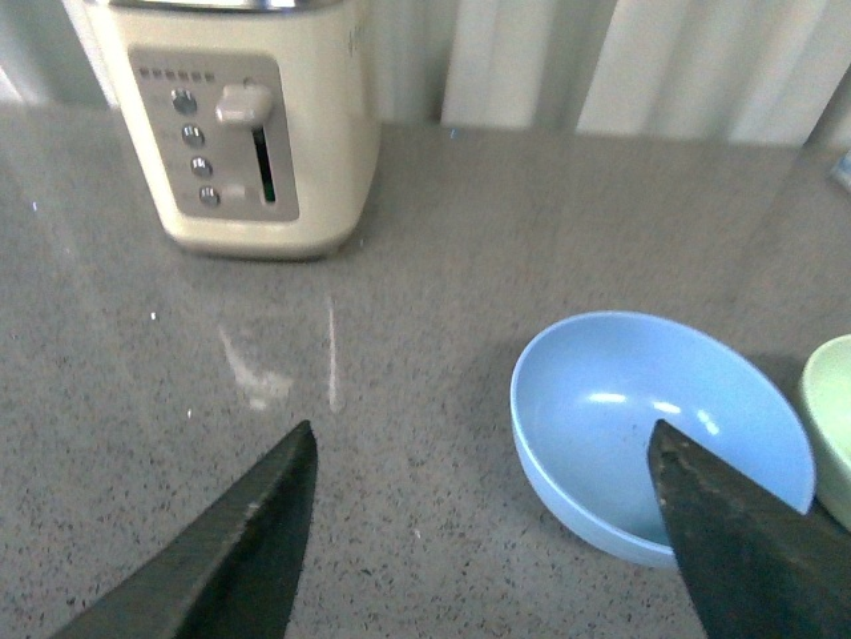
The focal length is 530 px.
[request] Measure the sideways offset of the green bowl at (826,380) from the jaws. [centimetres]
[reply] right by 22.6 cm
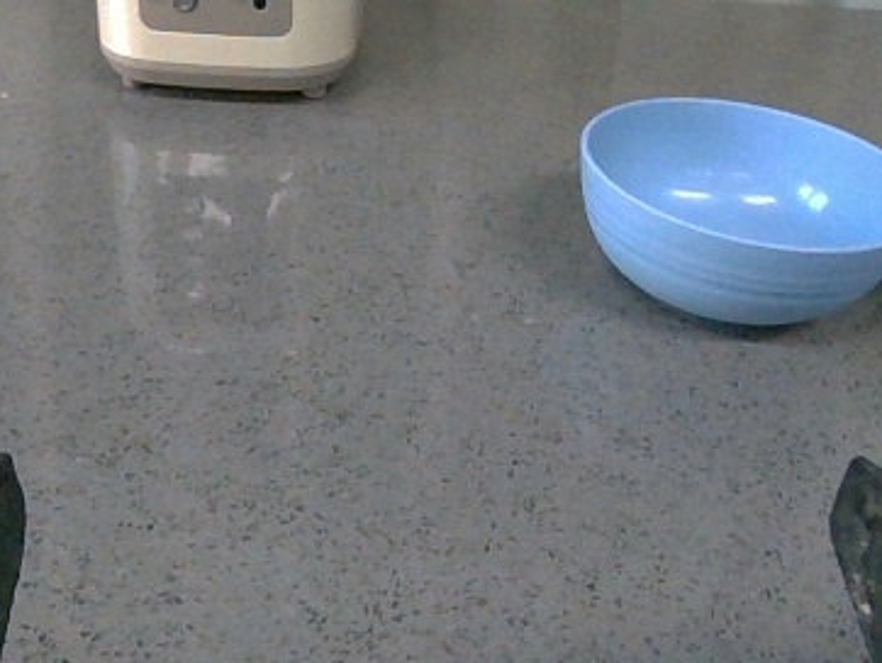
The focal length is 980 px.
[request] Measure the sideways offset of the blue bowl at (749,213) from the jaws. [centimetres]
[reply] right by 18.1 cm
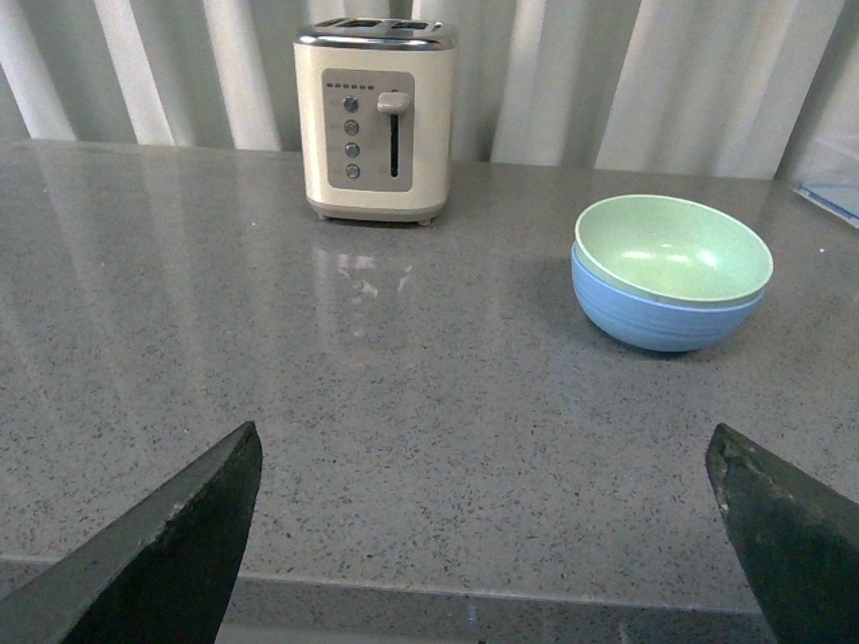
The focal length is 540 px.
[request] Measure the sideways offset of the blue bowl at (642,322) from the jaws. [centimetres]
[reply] right by 13.2 cm
